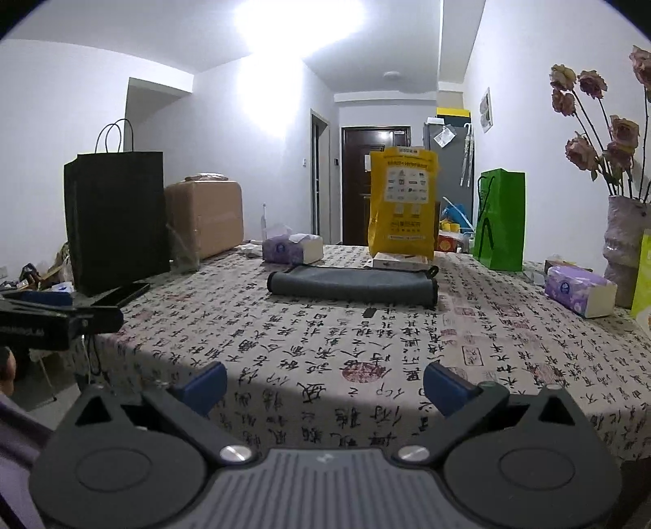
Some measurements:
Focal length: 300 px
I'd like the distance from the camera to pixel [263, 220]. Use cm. Approximately 315.7 cm.
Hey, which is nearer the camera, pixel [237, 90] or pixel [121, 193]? Pixel [121, 193].
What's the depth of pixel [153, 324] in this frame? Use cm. Approximately 40.4 cm.
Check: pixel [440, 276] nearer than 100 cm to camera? Yes.
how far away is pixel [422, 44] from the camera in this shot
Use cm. Approximately 233.2 cm.
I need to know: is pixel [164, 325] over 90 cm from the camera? No.
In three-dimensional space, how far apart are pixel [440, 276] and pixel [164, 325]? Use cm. Approximately 55.3 cm.
